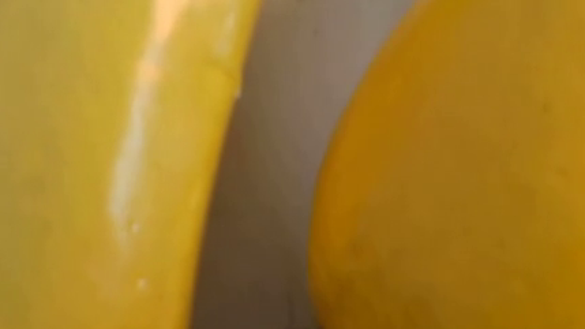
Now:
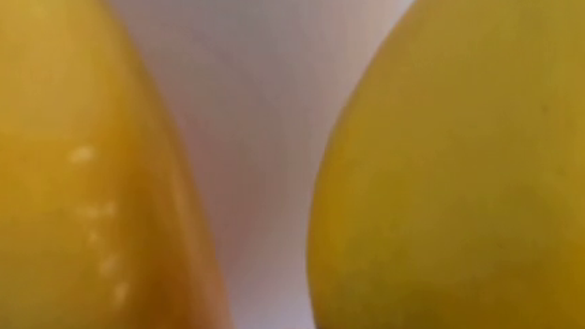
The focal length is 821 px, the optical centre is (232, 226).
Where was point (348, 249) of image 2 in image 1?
moved
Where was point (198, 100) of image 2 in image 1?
out of view
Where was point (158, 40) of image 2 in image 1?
out of view
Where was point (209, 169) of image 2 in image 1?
out of view
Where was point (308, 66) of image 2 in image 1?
out of view
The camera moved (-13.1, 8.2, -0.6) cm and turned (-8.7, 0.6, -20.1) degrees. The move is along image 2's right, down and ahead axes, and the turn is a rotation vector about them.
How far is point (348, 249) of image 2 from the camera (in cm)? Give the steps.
Same point in image 1: it moved, so can't triangulate
Estimated depth ≈ 9.8 cm
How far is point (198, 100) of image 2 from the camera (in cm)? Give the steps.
Same point in image 1: out of view, so can't triangulate
Estimated depth ≈ 17.5 cm
